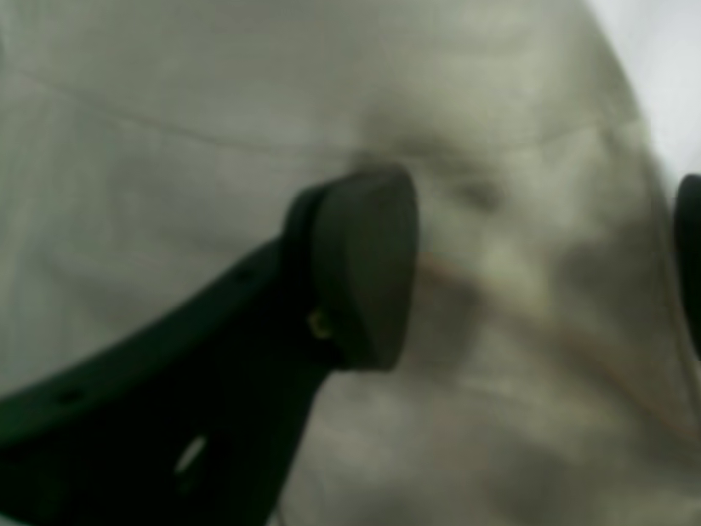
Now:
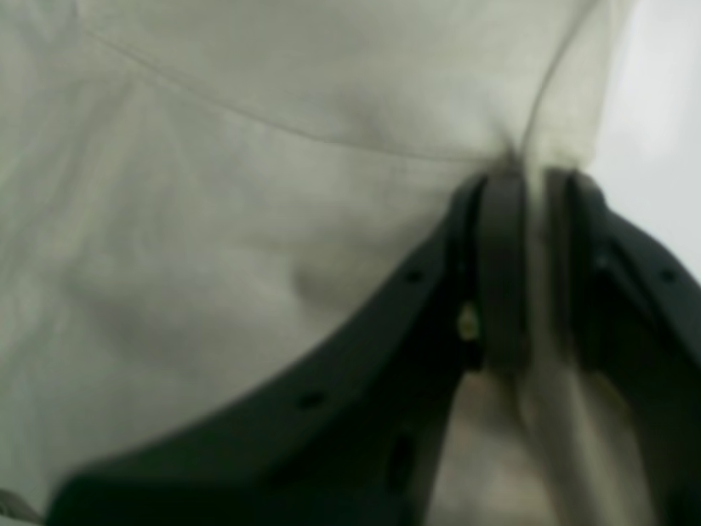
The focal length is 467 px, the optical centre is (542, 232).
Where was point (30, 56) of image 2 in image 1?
out of view
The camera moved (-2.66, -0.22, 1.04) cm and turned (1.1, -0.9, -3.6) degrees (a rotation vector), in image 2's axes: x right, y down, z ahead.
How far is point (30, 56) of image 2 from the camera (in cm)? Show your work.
Match in image 1: out of view, so can't triangulate
Depth ≈ 11.7 cm
